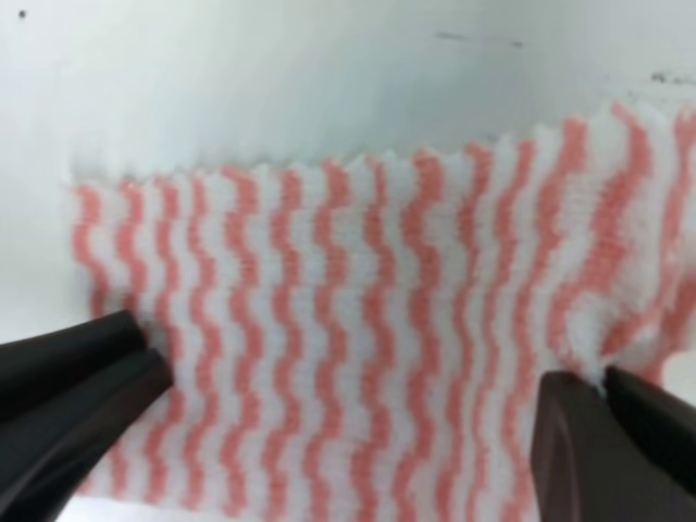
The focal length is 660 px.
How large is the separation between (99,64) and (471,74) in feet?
0.409

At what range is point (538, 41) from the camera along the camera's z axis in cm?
16.9

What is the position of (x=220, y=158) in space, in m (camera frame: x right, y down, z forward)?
(-0.036, -0.038, 0.205)

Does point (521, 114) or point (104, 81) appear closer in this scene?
point (521, 114)

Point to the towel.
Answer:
[359, 326]

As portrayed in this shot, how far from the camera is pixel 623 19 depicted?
0.161 meters

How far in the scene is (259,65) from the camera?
0.200 metres

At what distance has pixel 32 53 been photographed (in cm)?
23.3

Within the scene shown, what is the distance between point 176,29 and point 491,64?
100 mm

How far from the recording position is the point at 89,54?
224 mm

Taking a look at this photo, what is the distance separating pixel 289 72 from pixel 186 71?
0.036 metres

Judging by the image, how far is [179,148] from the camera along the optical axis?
211 millimetres

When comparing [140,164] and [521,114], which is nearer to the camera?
[521,114]

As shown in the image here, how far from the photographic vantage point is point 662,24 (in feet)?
0.519

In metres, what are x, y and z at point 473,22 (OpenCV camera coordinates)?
(0.036, -0.068, 0.175)

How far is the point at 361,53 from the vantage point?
18.7 cm
